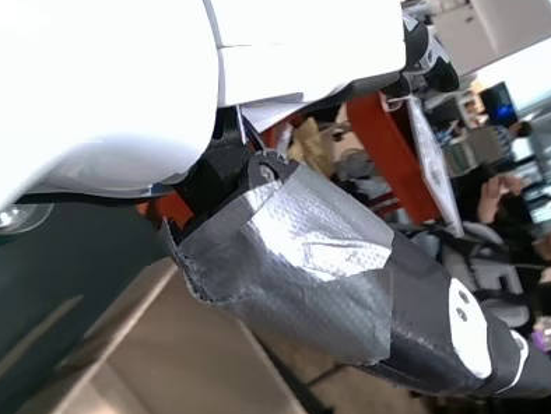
(1) Compare the depth of pixel [109, 318] and pixel [186, 358]. Which is farther?
Solution: Pixel [186, 358]
(2) Along the viewing direction, how far away is pixel [139, 374]? (Unit: inches) Round it.
Solution: Approximately 14 inches
(3) 320 inches — is pixel [539, 74] closer than that to the camera?
Solution: Yes
(4) What's the distance from my viewpoint to pixel [455, 260]? (Unit: inches) Round it.
Solution: Approximately 74 inches
(5) Please report the distance between the lens and pixel [32, 400]. (Unit: inches) Round it.
Solution: Approximately 9 inches
(6) Work out how far pixel [346, 382] is from pixel [32, 400]. (Unit: inches) Round it.
Solution: Approximately 87 inches
(7) Estimate the distance between the camera and pixel [346, 382]. (Unit: inches) Round it.
Solution: Approximately 90 inches
(8) Report the point-to-point distance between pixel [455, 260] and pixel [539, 74]. (Unit: inches) Round it.
Solution: Approximately 140 inches
